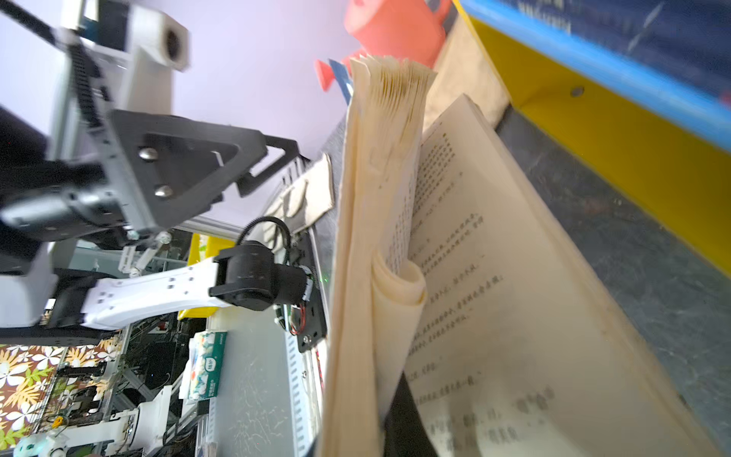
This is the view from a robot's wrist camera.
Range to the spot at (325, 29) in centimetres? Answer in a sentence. The camera is 47.0 centimetres from the spot at (325, 29).
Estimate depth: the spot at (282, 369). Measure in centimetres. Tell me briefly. Roughly 46.4 centimetres from the viewpoint.
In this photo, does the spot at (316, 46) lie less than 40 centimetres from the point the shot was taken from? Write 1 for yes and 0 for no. 0
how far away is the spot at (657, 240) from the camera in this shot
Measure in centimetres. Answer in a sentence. I'd say 18.1 centimetres.
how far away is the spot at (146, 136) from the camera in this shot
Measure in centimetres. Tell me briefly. 15.1 centimetres, roughly.
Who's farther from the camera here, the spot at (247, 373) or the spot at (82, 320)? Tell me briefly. Probably the spot at (247, 373).
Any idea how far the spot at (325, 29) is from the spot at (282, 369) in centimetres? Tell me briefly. Close to 58.5 centimetres.
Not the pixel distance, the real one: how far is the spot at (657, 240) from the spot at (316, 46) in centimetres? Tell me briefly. Straight line: 53.6 centimetres.
